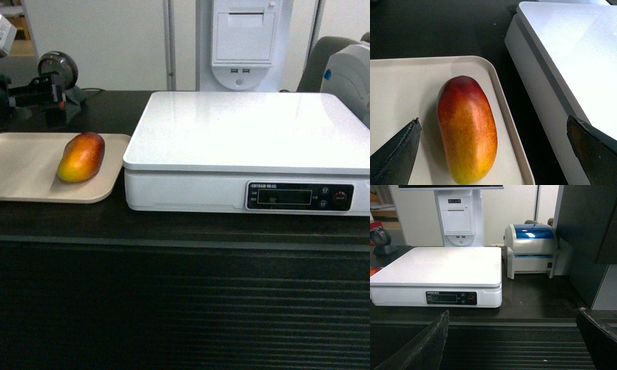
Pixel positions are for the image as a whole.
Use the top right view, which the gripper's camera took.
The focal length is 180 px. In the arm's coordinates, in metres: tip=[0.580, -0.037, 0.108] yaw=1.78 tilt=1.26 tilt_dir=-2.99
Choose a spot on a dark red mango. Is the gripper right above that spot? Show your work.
Dark red mango: pixel (466, 129)
Spot straight below the gripper: (473, 166)
Offset right in the picture ≈ -0.007 m
Offset up in the picture ≈ 0.029 m
Picture right, in the arm's axes = (cos(yaw), sin(yaw)) = (cos(1.78), sin(1.78)) = (-0.208, 0.978)
Picture up, in the arm's axes = (-sin(yaw), cos(yaw)) = (-0.978, -0.208)
Move = offset right · picture right + offset up · picture up = -0.007 · (-0.208, 0.978) + 0.029 · (-0.978, -0.208) = (-0.027, -0.013) m
Target = tip + move = (0.580, -0.037) + (-0.027, -0.013) = (0.553, -0.050) m
Distance to move = √((-0.027)² + (-0.013)²) = 0.030 m
Lined up (within 0.02 m)? 0.030 ≥ 0.02, so no
